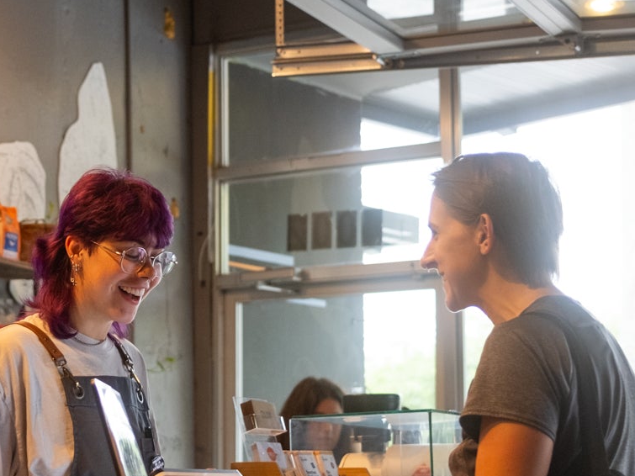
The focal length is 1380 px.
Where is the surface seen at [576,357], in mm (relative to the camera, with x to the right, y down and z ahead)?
(334, 156, 1848)

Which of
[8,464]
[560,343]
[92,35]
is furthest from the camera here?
[92,35]

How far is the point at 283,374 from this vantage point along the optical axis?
751 centimetres

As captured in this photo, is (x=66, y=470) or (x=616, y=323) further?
(x=616, y=323)

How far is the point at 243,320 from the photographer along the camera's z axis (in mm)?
7499

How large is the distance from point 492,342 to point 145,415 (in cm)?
89

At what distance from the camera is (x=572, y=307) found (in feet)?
6.34

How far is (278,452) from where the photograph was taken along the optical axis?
2.28 metres

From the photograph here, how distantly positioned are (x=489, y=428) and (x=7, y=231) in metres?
4.04

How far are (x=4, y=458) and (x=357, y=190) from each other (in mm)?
5313

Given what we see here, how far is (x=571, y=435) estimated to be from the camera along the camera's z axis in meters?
1.84

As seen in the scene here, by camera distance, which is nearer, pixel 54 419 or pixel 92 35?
pixel 54 419

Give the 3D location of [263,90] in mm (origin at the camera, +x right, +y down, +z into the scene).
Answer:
(-306, -821, 7784)

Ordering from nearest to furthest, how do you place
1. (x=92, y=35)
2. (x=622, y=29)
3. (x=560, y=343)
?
(x=560, y=343)
(x=622, y=29)
(x=92, y=35)

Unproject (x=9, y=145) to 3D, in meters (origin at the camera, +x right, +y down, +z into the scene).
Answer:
(-1.36, -0.41, 6.01)

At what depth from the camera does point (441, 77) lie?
23.5 ft

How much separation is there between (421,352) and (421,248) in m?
0.64

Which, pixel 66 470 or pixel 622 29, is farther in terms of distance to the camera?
pixel 622 29

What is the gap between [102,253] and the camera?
2.50 meters

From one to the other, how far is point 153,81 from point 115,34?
38cm

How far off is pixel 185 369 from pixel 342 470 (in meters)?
4.86

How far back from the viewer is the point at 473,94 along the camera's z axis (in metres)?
7.22

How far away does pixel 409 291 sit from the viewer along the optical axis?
7.22 m
